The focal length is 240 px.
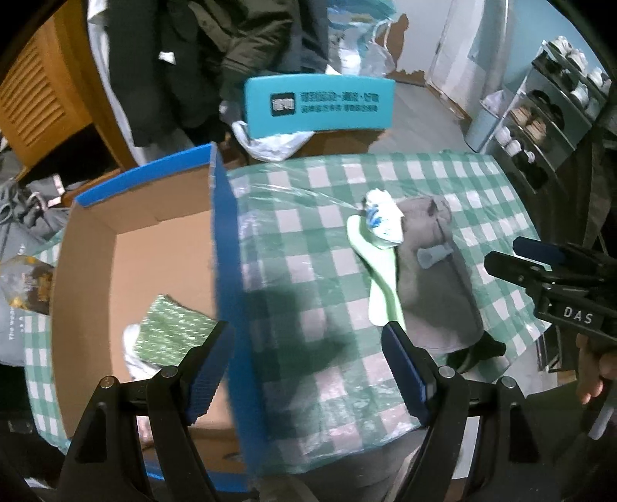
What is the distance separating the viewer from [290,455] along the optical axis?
19.0 cm

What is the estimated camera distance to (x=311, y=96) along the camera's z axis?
406 millimetres

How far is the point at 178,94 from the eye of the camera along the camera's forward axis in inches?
14.53

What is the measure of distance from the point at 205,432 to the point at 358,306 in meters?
0.244

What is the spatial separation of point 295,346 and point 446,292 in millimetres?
186

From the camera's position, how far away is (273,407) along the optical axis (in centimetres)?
21.6

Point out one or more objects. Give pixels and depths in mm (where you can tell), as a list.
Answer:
- cardboard box (228, 247)
- plush (436, 286): 249 mm
- green patterned cloth (174, 332): 220 mm
- shoe rack (548, 116)

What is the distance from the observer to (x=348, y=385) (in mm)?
234

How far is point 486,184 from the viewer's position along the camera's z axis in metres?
0.377

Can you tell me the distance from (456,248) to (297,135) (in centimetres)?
38.5

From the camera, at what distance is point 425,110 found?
1154 millimetres

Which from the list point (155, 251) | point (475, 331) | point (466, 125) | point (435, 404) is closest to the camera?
point (435, 404)

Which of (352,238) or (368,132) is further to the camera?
(368,132)

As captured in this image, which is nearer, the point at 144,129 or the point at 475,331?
the point at 475,331

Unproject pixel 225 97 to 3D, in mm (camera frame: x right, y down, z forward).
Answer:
(-166, -333, 379)

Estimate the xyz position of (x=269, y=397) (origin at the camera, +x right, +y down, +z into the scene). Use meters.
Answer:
(-0.040, 0.147, 0.220)

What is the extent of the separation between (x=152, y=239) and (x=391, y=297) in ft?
1.106

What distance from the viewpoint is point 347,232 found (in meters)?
0.320
